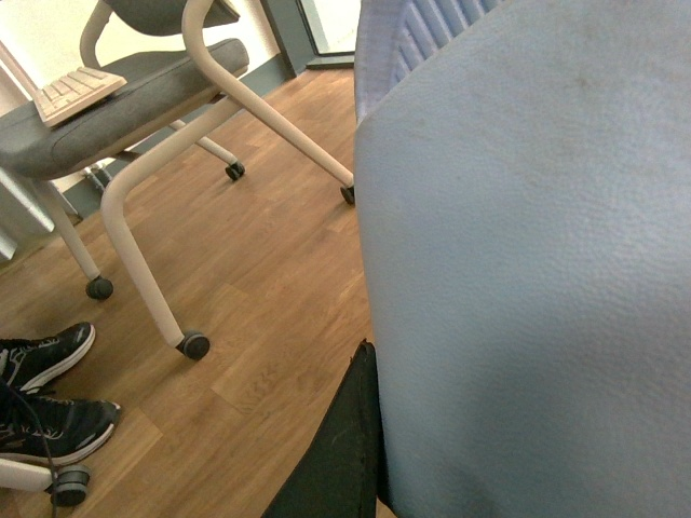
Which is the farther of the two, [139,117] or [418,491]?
[139,117]

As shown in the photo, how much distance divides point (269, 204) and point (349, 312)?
0.548 metres

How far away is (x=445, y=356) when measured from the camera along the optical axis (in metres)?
0.067

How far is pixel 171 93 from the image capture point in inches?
26.93

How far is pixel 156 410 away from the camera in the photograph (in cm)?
82.0

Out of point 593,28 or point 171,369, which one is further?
point 171,369

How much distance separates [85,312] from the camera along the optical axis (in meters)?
1.158

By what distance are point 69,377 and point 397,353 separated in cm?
113.4

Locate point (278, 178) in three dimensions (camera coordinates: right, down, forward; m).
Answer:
(-0.211, -0.272, 1.354)

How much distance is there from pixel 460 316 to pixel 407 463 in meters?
0.028

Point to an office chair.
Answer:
(141, 97)

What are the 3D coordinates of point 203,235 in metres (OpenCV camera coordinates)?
(-0.410, -0.085, 1.247)

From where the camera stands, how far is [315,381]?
74.1 cm

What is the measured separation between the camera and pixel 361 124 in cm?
8.3

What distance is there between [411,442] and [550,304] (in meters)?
0.033

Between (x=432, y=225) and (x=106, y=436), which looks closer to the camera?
(x=432, y=225)

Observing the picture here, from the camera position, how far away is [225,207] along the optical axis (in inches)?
52.46

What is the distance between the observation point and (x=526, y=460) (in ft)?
0.207
